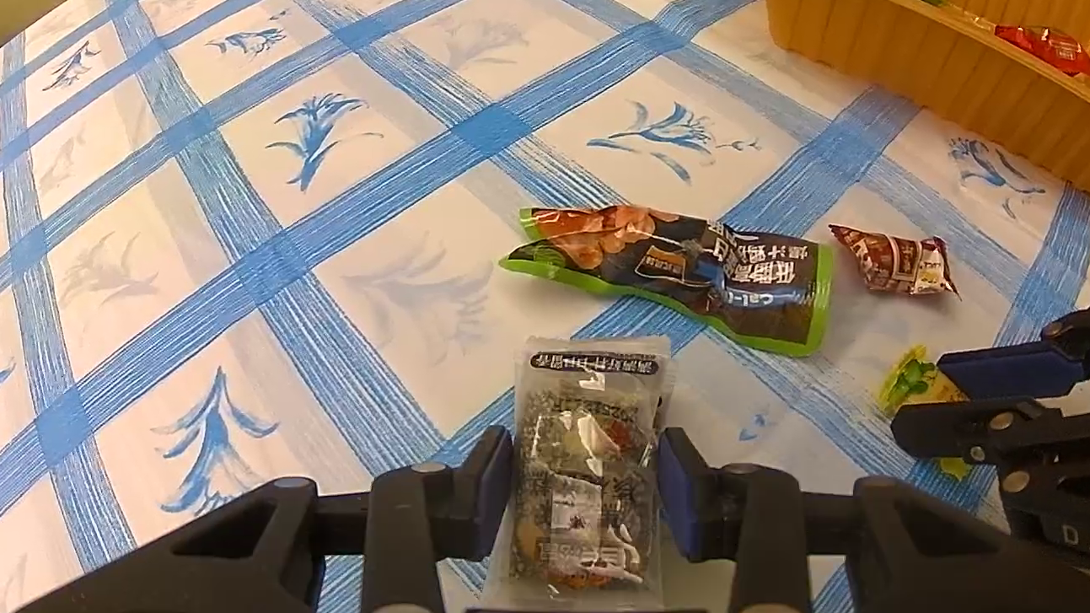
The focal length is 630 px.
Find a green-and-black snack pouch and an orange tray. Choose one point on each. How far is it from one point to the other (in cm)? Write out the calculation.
Green-and-black snack pouch: pixel (680, 273), depth ≈ 20.9 cm
Orange tray: pixel (924, 48), depth ≈ 25.3 cm
Difference in the image plane ≈ 17.0 cm
Depth difference = 25.3 - 20.9 = 4.4 cm
Distance = √(difference in the image plane² + depth difference²) = √(17.0² + 4.4²) = 17.6 cm
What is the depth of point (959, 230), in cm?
24.4
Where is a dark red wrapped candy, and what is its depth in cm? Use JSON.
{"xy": [898, 259], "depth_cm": 21.8}
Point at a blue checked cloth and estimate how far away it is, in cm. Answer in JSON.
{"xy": [266, 133], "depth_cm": 27.2}
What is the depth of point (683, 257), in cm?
20.9
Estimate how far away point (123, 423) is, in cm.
18.5
